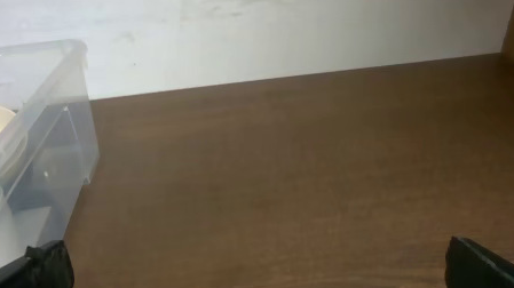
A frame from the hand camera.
(1) What is the remaining forward travel for the fingers to reach the container near (7, 92)?
Solution: 32.5cm along the approach axis.
(2) How far should the hand move laterally to line up with the container near (7, 92)?
Solution: Maybe 28.0cm left.
